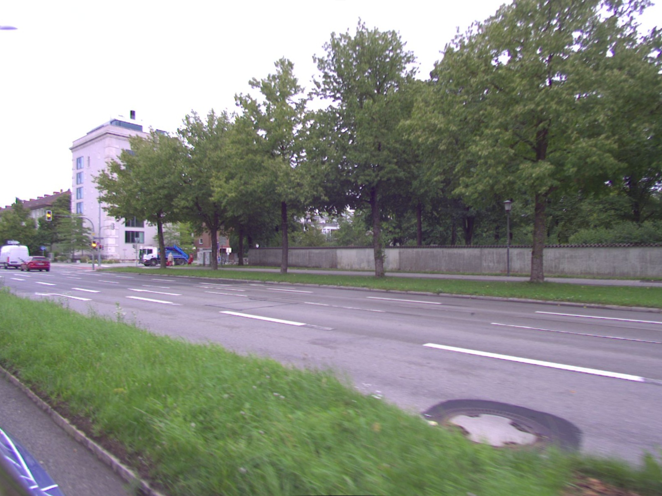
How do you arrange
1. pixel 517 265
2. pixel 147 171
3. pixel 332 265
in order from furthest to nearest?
1. pixel 332 265
2. pixel 147 171
3. pixel 517 265

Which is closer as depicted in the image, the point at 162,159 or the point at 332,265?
the point at 162,159

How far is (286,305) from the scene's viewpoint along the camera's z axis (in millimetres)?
12489

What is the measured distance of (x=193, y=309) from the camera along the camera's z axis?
11.3 m

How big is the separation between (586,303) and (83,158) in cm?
8782

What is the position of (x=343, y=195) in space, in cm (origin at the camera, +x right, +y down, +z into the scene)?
(72, -304, 2437)

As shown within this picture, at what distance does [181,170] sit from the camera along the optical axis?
28.8 meters

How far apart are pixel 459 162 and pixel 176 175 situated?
1966cm

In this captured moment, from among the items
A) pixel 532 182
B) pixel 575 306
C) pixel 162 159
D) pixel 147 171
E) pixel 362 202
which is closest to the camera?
pixel 575 306

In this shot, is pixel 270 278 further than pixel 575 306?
Yes

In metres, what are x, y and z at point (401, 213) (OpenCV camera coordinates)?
(7.24, -3.42, 41.81)

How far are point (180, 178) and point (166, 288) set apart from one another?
12.7m

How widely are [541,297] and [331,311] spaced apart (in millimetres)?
7861

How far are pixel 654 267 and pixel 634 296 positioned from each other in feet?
42.5

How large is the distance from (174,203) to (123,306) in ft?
62.9

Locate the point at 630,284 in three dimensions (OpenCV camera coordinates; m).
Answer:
(12.98, 1.52, 17.51)

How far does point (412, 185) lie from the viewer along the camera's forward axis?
19.6 meters

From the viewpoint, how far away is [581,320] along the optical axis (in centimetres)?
949

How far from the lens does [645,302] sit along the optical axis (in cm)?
1207

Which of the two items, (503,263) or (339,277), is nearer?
(339,277)

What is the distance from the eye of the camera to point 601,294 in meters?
13.9

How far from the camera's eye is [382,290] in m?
18.3

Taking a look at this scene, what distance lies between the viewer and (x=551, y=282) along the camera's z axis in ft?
55.6
